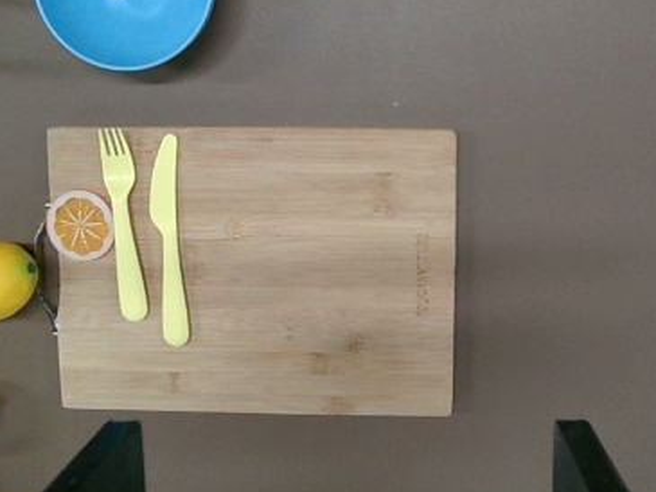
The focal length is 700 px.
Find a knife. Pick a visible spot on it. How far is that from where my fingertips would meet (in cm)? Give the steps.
Where the fingertips would meet: pixel (350, 435), depth ≈ 16.4 cm
Knife: pixel (162, 193), depth ≈ 55.9 cm
Ahead = object depth − fingertip depth = 55.9 − 16.4 = 39.5 cm
Right of the fingertips ≈ -17.6 cm
Down from the fingertips ≈ -4.6 cm
Total distance = √(ahead² + right² + down²) = √(39.5² + (-17.6)² + (-4.6)²) = 43.5 cm
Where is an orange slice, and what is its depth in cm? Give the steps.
Location: (78, 219)
Opposite edges: (79, 191), (79, 259)
Apparent size = 259 − 191 = 68 px
True size ≈ 5.6 cm
Distance from the camera = focal length × true size / apparent size = 700 × 5.6 / 68 = 57.6 cm
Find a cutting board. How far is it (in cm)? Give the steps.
Location: (319, 232)
Opposite edges: (60, 268), (453, 272)
Apparent size = √((453 − 60)² + (272 − 268)²) = 393 px
True size ≈ 32.3 cm
Distance from the camera = focal length × true size / apparent size = 700 × 32.3 / 393 = 57.5 cm
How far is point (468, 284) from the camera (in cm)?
57.7
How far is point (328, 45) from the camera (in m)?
0.560
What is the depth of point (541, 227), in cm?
57.1
